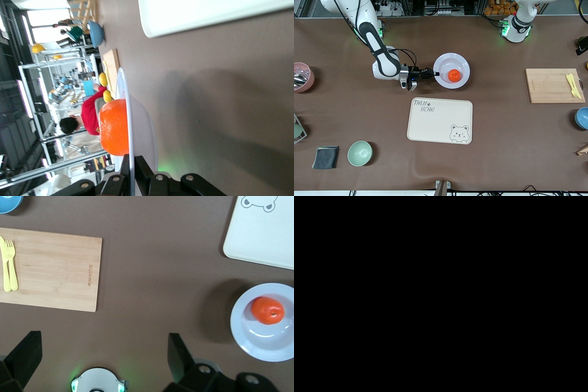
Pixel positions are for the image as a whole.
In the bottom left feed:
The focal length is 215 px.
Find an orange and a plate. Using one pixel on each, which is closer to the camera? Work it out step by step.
Orange: pixel (268, 310), depth ≈ 63.5 cm
Plate: pixel (267, 342), depth ≈ 72.0 cm
Comparison: 63.5 < 72.0
Closer: orange
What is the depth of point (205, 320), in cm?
71.7
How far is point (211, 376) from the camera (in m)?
0.102
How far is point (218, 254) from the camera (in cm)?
66.7
